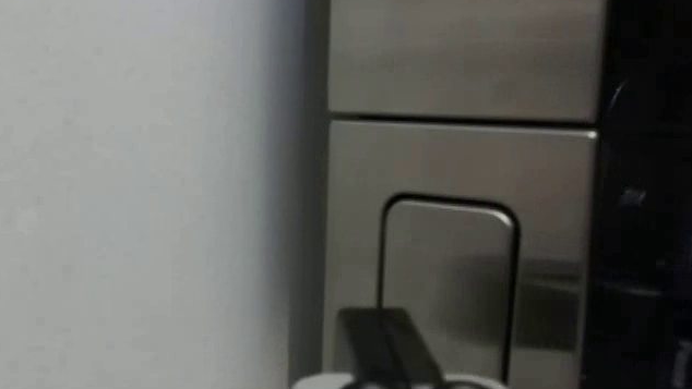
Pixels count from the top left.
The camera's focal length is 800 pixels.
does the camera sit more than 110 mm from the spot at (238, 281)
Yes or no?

yes

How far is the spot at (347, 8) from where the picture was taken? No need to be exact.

196 mm

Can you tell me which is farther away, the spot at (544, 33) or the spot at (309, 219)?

the spot at (309, 219)

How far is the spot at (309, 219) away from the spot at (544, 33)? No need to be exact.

81 mm

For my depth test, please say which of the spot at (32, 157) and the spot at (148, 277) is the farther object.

the spot at (148, 277)

